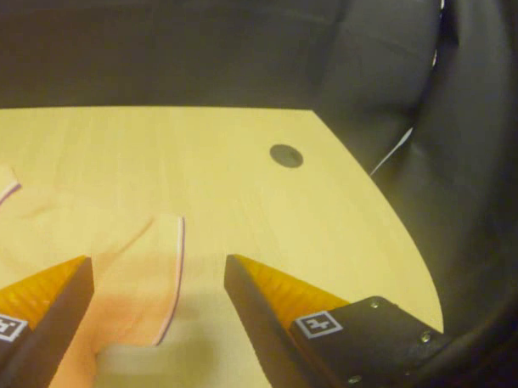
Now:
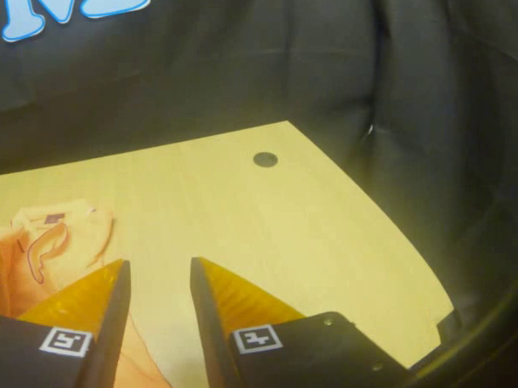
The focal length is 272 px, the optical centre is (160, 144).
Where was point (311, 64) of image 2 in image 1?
[361, 48]
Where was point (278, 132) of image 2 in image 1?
[302, 124]
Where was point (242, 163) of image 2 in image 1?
[255, 153]
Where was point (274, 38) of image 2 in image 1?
[327, 3]
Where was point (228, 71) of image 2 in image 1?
[258, 27]
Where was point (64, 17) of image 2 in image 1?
out of view
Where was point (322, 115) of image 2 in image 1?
[355, 115]
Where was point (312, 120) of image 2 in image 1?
[343, 118]
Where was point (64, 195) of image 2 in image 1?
out of view
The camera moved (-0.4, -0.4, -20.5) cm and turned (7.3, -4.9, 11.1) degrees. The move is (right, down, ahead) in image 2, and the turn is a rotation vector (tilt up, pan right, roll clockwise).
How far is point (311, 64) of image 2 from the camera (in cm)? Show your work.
In image 1: (361, 48)
Lens distortion: too large to triangulate
Estimated depth ≈ 59.2 cm
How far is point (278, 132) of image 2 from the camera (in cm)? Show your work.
In image 1: (302, 124)
Lens distortion: too large to triangulate
Estimated depth ≈ 65.6 cm
